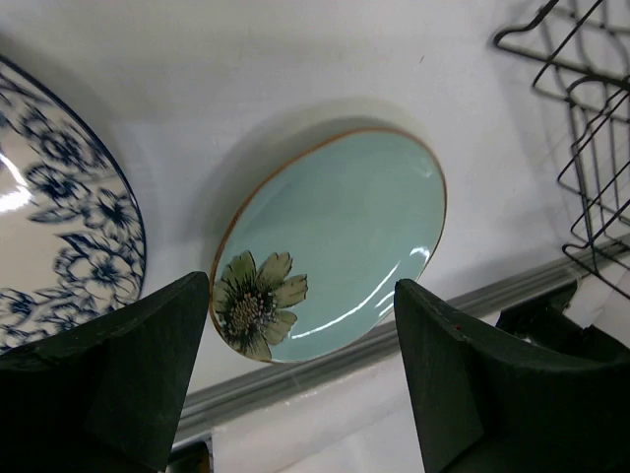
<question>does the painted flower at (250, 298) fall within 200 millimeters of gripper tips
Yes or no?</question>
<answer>Yes</answer>
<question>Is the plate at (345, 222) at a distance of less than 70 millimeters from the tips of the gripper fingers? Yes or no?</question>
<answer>No</answer>
